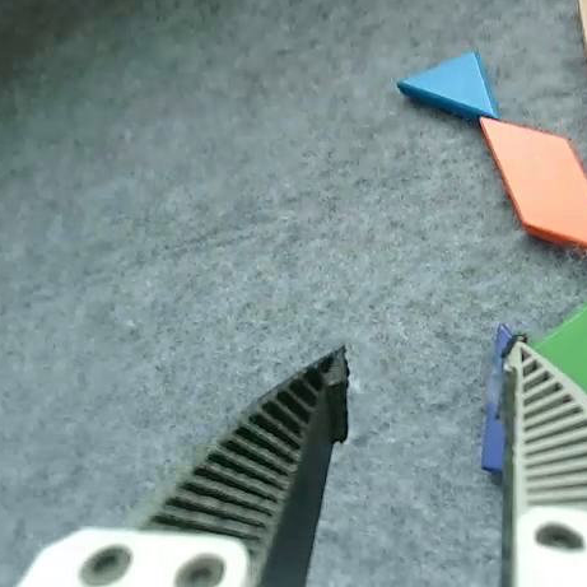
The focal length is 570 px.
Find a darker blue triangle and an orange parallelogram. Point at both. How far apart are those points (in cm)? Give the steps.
Darker blue triangle: pixel (453, 87), depth ~ 22.6 cm
Orange parallelogram: pixel (559, 208), depth ~ 19.3 cm
Offset in the image plane ~ 6.0 cm
Depth offset = 22.6 - 19.3 = 3.3 cm
Distance = sqrt(offset in the image plane**2 + depth offset**2) = sqrt(6.0**2 + 3.3**2) = 6.8 cm
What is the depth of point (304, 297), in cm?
23.4
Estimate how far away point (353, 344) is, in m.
0.218
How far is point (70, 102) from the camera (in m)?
0.342
